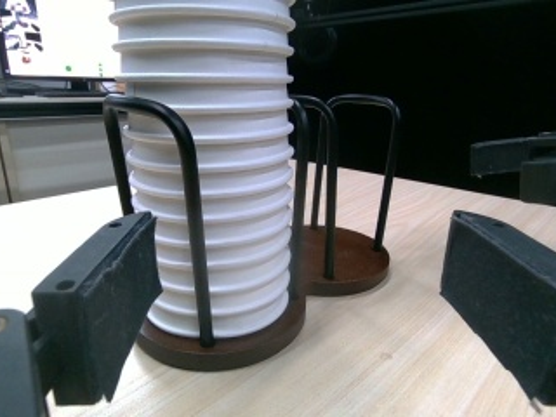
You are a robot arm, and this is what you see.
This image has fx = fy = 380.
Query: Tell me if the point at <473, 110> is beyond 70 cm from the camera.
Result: yes
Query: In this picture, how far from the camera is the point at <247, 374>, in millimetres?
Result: About 187 mm.
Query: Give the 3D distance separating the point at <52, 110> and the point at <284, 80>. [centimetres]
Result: I'd say 136.6 cm.
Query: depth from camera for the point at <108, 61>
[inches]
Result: Maybe 66.5 in.
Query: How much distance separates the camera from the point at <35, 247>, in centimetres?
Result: Roughly 31.9 cm from the viewpoint.
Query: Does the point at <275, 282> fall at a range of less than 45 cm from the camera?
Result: yes
